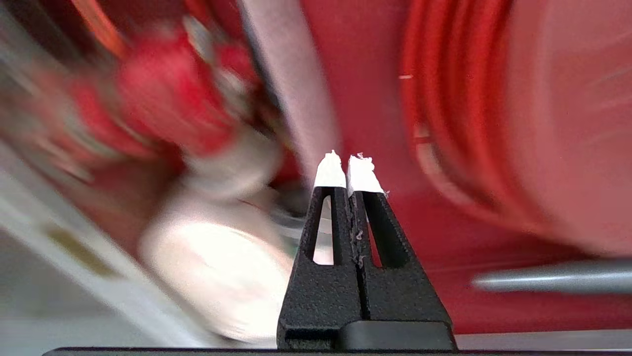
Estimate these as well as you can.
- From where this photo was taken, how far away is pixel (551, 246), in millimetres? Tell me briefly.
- Measured from the camera, pixel (551, 246) is 483 millimetres away.
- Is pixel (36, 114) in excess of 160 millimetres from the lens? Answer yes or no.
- yes
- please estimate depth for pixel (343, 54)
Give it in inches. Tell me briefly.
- Pixel (343, 54) sits 13.2 inches from the camera.
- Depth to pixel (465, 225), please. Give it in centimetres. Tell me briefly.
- The camera is separated from pixel (465, 225) by 49.2 centimetres.
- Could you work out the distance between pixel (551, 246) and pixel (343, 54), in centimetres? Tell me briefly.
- The distance separating pixel (551, 246) and pixel (343, 54) is roughly 42.5 centimetres.
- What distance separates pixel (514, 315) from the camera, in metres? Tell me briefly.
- The depth of pixel (514, 315) is 0.469 metres.
